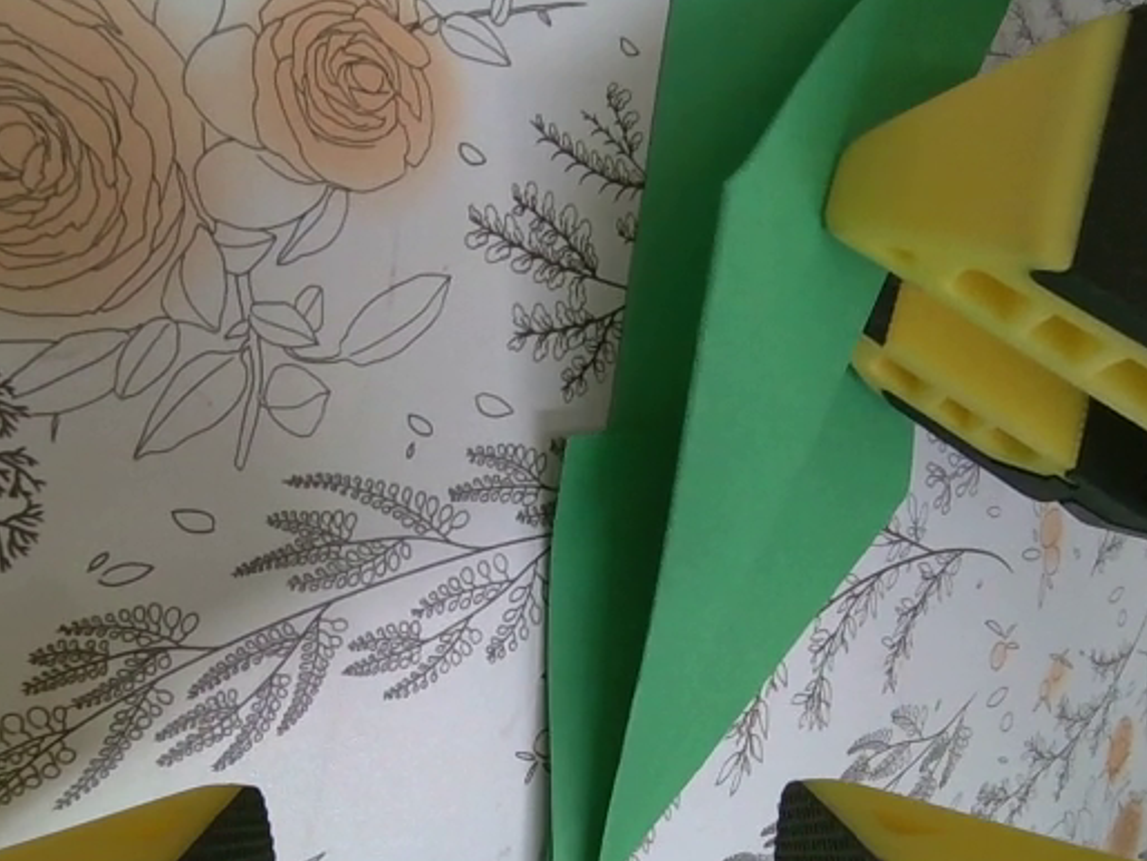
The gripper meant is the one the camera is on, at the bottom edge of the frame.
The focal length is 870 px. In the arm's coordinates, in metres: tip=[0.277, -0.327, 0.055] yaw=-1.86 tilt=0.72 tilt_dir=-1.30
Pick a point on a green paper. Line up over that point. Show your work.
Green paper: pixel (746, 413)
Spot straight below the gripper: (356, 721)
Error right in the image ≈ 0.057 m
Error up in the image ≈ 0.043 m
Image right, in the arm's axes = (cos(yaw), sin(yaw)) = (cos(-1.86), sin(-1.86)) = (-0.285, -0.958)
Image up, in the arm's axes = (-sin(yaw), cos(yaw)) = (0.958, -0.285)
Move = error right × image right + error up × image up = 0.057 × (-0.285, -0.958) + 0.043 × (0.958, -0.285) = (0.025, -0.067) m
New position = tip + move = (0.277, -0.327) + (0.025, -0.067) = (0.302, -0.394) m
Length of the move = √(0.025² + (-0.067)²) = 0.072 m
Lined up to begin with (within 0.02 m)? 0.072 ≥ 0.02, so no
